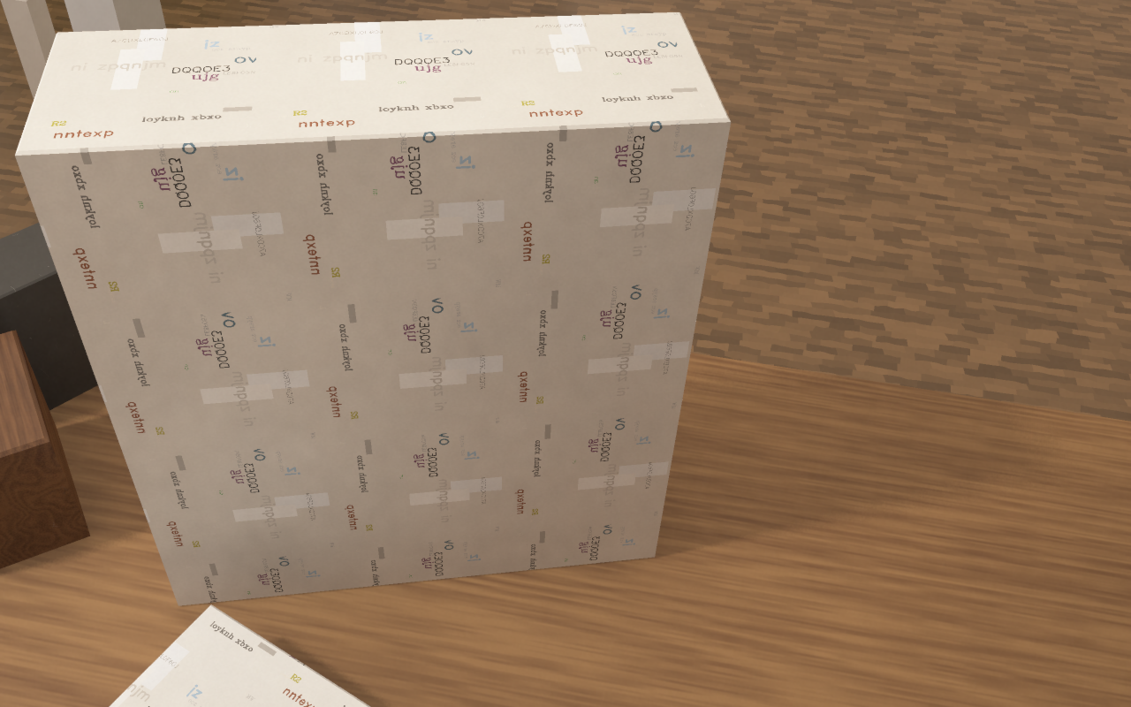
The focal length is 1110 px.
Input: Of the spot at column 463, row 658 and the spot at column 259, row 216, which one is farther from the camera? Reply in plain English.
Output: Probably the spot at column 463, row 658.
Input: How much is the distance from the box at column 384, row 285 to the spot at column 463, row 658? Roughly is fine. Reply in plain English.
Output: Around 16 centimetres.
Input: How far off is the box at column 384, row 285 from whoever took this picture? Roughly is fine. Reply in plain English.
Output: It's roughly 32 centimetres from the lens.
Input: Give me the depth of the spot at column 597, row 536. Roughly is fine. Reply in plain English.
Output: Depth: 43 centimetres.
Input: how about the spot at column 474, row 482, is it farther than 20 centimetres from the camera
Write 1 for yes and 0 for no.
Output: 1
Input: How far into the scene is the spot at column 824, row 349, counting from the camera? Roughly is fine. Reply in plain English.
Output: The spot at column 824, row 349 sits about 184 centimetres away.
